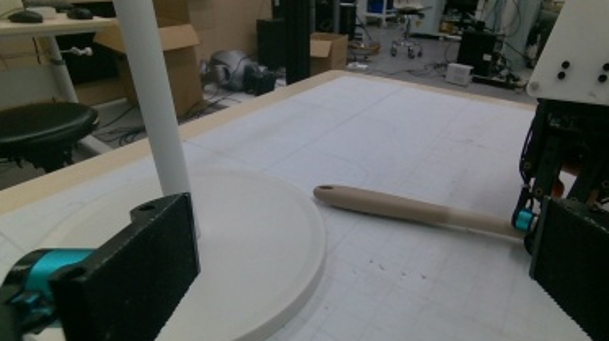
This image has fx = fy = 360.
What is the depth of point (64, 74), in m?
1.671
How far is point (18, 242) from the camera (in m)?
0.272
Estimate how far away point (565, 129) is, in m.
0.252
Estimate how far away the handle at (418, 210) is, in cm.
30.0
